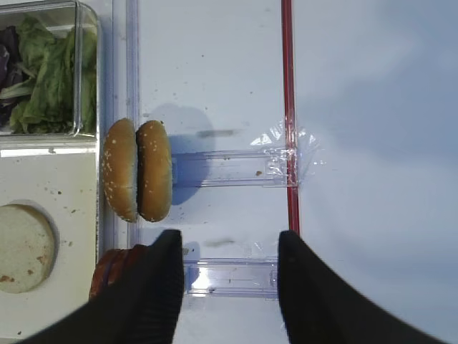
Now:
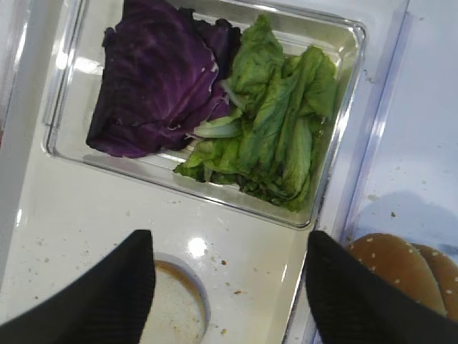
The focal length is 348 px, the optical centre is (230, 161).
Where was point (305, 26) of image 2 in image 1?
[64, 15]
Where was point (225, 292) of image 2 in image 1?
[65, 214]
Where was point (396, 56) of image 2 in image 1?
[135, 19]
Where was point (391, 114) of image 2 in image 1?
[142, 56]
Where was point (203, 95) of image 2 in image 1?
[2, 73]
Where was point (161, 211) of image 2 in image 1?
[10, 169]
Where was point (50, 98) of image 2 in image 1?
out of view
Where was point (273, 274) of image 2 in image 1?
[93, 190]
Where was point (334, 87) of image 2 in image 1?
[91, 46]
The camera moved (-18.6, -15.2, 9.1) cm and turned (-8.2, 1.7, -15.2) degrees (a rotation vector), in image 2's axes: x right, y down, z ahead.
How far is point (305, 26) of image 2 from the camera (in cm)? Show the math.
Match in image 1: (64, 15)
Lens distortion: small
Corrected for the turn = (64, 15) rotated by (8.2, -1.7, 15.2) degrees = (92, -95)
Shift in x = 92 - 305 = -213 px
Pixels from centre = 92 - 230 = -138 px
Depth = (focal length * move right - pixels from centre * move ahead) / shift = (348 * (-18.6) - (-138) * 9.1) / (-213) = (-6472.8 - (-1255.8)) / (-213) = -5217 / (-213) = 24.5 cm
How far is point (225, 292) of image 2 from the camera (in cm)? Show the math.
Match in image 1: (65, 214)
Lens distortion: small
Corrected for the turn = (65, 214) rotated by (8.2, -1.7, 15.2) degrees = (51, 118)
Shift in x = 51 - 225 = -174 px
Pixels from centre = 51 - 230 = -179 px
Depth = (focal length * move right - pixels from centre * move ahead) / shift = (348 * (-18.6) - (-179) * 9.1) / (-174) = (-6472.8 - (-1628.9)) / (-174) = -4843.9 / (-174) = 27.8 cm
